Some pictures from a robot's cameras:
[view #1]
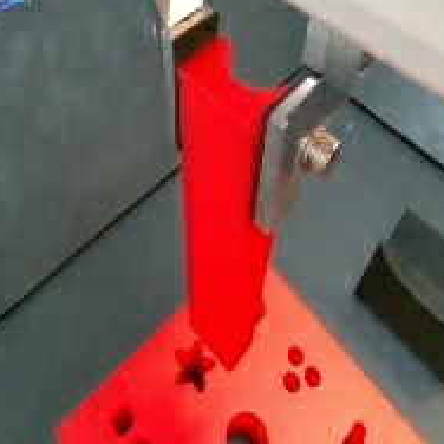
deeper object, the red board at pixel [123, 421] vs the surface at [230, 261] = the red board at pixel [123, 421]
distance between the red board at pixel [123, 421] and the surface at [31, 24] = 0.318 m
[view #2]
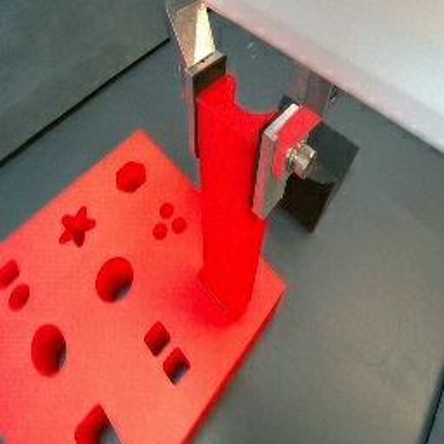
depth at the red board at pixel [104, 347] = 0.229 m
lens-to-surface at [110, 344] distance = 0.230 m
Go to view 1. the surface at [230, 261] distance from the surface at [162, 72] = 0.367 m
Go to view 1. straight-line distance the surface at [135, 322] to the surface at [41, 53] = 0.240 m
